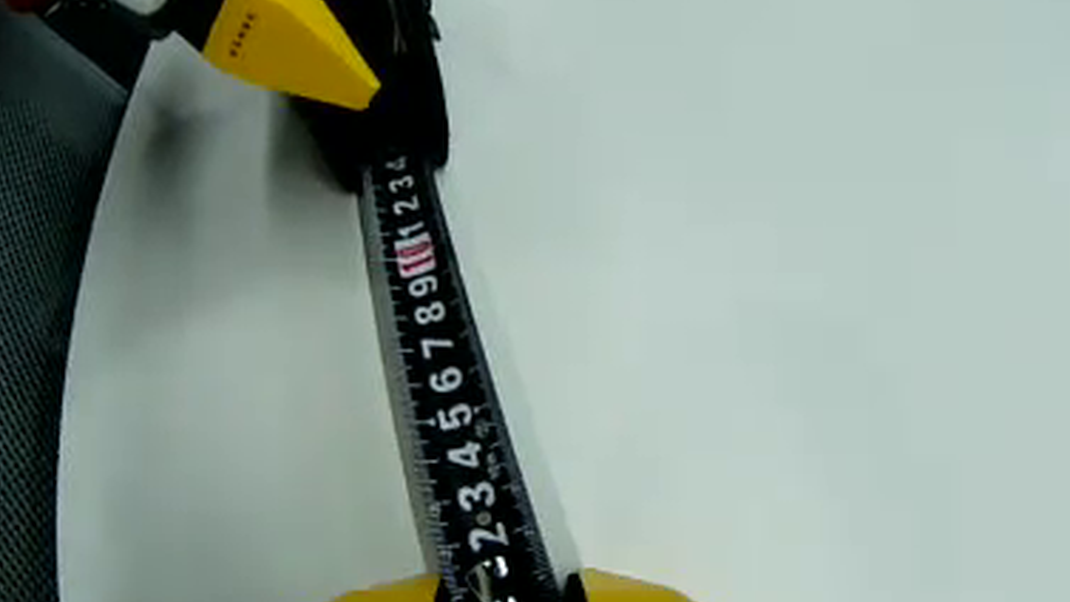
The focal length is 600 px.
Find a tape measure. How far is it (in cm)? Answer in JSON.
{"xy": [464, 472], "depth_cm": 12.7}
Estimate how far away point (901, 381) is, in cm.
14.3
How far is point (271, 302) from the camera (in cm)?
17.6
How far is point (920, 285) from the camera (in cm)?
15.9
